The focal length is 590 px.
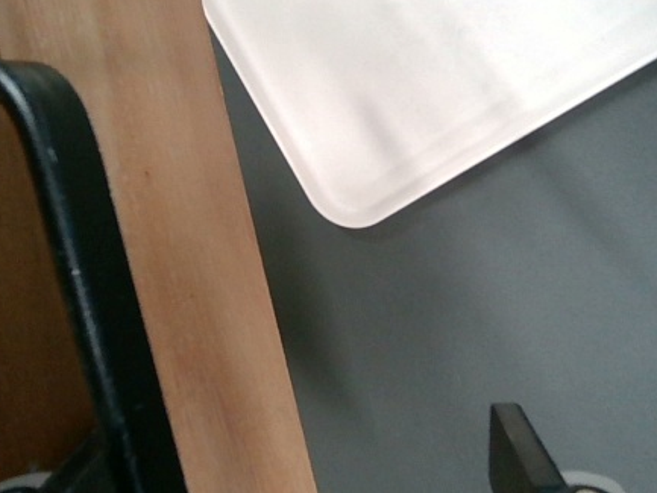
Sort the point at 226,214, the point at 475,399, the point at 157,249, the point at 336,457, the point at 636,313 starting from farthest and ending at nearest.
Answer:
the point at 336,457
the point at 475,399
the point at 636,313
the point at 226,214
the point at 157,249

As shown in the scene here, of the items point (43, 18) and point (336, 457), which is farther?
point (336, 457)

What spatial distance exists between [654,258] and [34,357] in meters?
0.298

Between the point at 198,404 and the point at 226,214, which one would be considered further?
the point at 226,214

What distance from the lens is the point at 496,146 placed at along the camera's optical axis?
33.0 centimetres

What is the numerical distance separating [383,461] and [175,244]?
29.5 centimetres

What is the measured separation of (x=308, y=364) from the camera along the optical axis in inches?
16.84

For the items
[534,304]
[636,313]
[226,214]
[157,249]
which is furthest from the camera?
[534,304]

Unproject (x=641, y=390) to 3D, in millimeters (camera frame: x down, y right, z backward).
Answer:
(82, 177, -328)

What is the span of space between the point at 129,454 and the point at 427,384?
0.295 m

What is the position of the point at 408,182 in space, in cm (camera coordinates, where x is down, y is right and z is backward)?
(-3.9, 5.0, -35.7)

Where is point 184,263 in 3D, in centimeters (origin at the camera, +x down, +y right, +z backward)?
(0.5, -4.5, -18.4)

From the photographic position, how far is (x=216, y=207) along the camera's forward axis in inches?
7.95

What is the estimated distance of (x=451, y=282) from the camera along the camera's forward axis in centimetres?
36.3

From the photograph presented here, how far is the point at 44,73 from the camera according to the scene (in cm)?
11.5

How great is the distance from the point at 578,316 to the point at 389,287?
0.117 meters

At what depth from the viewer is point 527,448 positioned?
11.6cm

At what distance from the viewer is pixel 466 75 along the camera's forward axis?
327mm

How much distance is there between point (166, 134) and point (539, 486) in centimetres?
14.3

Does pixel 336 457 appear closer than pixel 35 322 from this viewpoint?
No

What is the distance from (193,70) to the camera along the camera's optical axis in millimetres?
200

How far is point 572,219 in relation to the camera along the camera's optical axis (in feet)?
1.057

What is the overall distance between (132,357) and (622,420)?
1.023 ft
